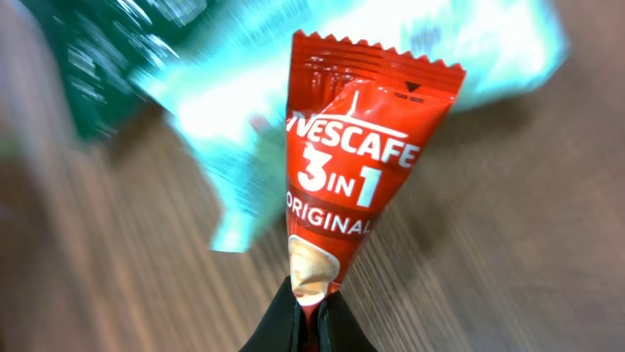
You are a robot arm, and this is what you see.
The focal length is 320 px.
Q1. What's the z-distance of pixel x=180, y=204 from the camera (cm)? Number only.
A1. 15.4

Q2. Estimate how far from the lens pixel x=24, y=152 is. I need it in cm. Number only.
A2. 18.6

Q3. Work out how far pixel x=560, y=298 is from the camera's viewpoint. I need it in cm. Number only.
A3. 10.9

